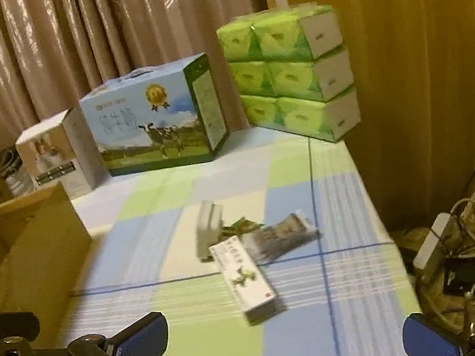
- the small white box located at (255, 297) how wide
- 1.6 inches
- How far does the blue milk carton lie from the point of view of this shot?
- 26.3 inches
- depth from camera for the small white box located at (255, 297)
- 15.0 inches
